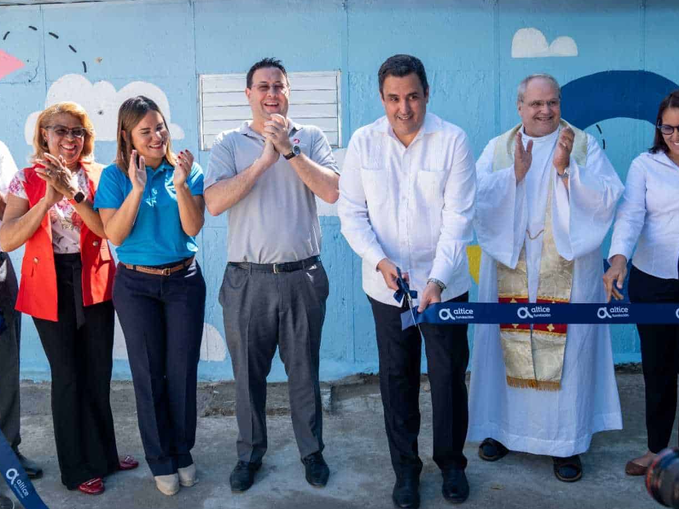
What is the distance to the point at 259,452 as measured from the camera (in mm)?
3654

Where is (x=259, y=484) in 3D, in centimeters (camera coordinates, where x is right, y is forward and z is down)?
(-40, 362, 116)

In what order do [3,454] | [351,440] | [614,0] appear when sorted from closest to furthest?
[3,454] < [351,440] < [614,0]

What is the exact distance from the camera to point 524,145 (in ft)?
11.7

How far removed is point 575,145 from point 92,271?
2.44 meters

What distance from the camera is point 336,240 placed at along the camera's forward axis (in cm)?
525

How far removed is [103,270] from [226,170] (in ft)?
2.55

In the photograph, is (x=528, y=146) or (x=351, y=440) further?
(x=351, y=440)

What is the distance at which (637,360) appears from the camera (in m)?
5.36

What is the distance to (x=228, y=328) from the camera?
141 inches

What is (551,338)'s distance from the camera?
3606 mm

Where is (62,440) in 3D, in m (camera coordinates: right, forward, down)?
(-1.35, 3.51, 0.91)

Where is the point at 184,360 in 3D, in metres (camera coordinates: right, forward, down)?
(-0.75, 3.49, 0.51)

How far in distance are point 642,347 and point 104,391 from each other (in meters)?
2.69

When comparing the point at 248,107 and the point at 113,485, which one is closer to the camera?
the point at 113,485

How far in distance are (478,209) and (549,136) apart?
49cm

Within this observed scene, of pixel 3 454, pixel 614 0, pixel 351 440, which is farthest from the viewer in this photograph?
pixel 614 0

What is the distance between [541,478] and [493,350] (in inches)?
26.5

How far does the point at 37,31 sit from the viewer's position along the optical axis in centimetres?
517

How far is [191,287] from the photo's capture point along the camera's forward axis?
3.47 metres

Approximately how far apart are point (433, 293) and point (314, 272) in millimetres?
698

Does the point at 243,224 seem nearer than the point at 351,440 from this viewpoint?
Yes

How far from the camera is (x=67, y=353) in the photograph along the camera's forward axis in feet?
11.4
